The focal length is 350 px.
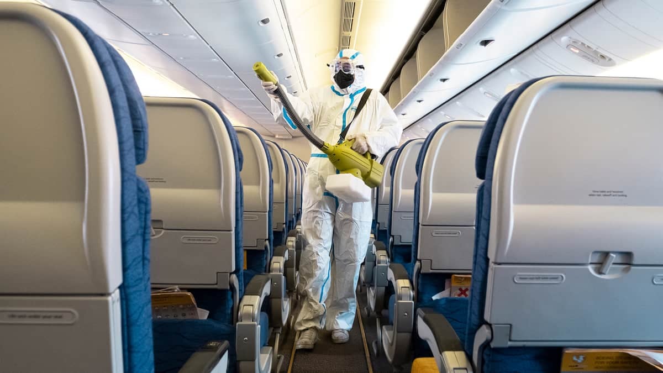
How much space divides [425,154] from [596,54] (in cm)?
261

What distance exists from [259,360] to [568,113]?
1750 millimetres

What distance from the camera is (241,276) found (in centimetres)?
181

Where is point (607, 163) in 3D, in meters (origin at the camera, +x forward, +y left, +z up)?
(1.10, -0.87, 0.07)

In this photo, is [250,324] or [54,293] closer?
[54,293]

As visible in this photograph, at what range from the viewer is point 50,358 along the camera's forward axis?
0.77 metres

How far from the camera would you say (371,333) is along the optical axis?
3.37 metres

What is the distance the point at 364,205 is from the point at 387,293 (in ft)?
2.88

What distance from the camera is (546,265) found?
1113 mm

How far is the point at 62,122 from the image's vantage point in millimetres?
720

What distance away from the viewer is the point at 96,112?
0.69 meters

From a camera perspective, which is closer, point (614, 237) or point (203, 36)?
point (614, 237)

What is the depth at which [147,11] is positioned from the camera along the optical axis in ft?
11.9

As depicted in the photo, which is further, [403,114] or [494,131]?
[403,114]

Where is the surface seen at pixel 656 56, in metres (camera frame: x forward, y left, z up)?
(3.44, -3.20, 1.28)

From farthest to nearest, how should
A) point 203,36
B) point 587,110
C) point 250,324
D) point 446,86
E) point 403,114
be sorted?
point 403,114 > point 446,86 > point 203,36 > point 250,324 > point 587,110

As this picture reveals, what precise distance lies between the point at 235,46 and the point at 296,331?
3.77 metres

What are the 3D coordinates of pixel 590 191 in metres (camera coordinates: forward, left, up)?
(1.11, -0.83, -0.02)

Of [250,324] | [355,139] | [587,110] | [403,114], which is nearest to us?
[587,110]

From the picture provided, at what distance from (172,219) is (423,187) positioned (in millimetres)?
1384

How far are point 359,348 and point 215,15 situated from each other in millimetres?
3684

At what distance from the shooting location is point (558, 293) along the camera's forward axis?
1.13m

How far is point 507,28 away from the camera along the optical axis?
330 cm
